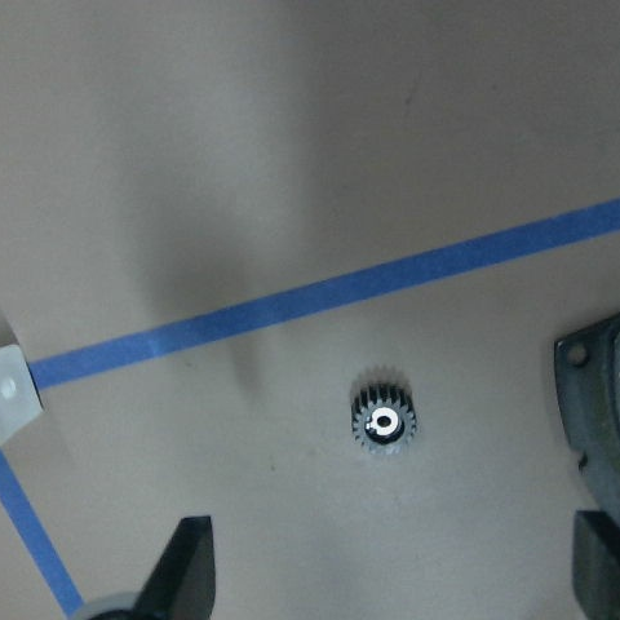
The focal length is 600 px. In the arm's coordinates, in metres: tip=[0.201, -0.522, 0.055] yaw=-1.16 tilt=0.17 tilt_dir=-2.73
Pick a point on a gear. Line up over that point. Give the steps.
Gear: at (384, 420)
Going straight down, the gripper lands at: (380, 447)
Gap right in the image ≈ 0.001 m
Gap up in the image ≈ 0.008 m
Image right, in the arm's axes = (cos(yaw), sin(yaw)) = (cos(-1.16), sin(-1.16)) = (0.399, -0.917)
Image up, in the arm's axes = (-sin(yaw), cos(yaw)) = (0.917, 0.399)
Move = gap right * image right + gap up * image up = 0.001 * (0.399, -0.917) + 0.008 * (0.917, 0.399) = (0.008, 0.002) m
Goal = tip + move = (0.201, -0.522) + (0.008, 0.002) = (0.209, -0.520) m
Length of the move = sqrt(0.008^2 + 0.002^2) = 0.008 m
Lined up before the move (within 0.02 m)? 0.008 < 0.02, so yes
